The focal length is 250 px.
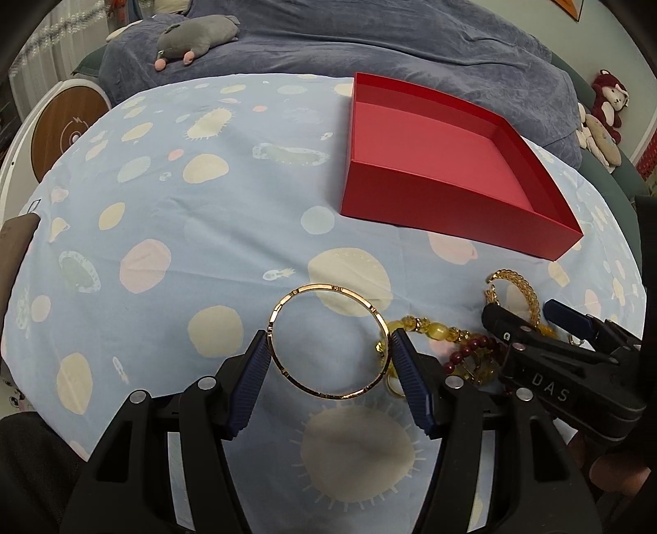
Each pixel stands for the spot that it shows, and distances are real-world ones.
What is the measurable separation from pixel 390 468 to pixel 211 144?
0.309 m

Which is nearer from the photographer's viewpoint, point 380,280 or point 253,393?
point 253,393

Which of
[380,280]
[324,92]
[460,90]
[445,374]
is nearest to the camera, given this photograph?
[445,374]

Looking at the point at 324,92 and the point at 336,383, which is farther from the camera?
the point at 324,92

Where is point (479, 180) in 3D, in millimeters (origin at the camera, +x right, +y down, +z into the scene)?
(169, -97, 237)

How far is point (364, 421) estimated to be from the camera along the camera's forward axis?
115 mm

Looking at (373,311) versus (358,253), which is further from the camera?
(358,253)

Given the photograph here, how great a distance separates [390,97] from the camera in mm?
291

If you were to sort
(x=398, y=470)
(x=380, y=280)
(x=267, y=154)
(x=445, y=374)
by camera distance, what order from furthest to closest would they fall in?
(x=267, y=154), (x=380, y=280), (x=398, y=470), (x=445, y=374)

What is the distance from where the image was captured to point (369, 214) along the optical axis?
178 millimetres

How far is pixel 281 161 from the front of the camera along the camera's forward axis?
0.212 m

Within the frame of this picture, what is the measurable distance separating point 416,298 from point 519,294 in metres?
0.103

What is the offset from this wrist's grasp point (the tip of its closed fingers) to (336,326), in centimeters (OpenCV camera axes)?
(0.5, 0.0, 1.2)

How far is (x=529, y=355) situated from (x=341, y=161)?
21.0 cm

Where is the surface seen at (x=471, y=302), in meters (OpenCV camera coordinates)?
(0.101, 0.025, 0.158)

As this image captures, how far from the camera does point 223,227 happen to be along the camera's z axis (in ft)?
0.555

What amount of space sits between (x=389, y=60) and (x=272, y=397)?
99.0cm

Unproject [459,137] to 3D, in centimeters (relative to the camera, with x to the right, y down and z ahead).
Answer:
(18.5, -18.3, 28.9)

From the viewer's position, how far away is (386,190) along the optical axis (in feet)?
0.514

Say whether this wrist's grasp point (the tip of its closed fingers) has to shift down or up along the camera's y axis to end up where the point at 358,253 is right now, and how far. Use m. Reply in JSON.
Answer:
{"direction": "up", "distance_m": 0.044}

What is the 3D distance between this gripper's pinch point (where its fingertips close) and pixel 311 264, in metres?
0.049

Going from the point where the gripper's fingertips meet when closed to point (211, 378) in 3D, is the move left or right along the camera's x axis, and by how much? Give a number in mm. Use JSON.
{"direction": "left", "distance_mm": 39}

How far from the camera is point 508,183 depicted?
248 mm

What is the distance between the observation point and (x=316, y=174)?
207 millimetres

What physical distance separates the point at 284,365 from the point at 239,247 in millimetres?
83

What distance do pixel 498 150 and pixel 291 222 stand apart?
342 mm

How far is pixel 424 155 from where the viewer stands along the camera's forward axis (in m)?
0.245
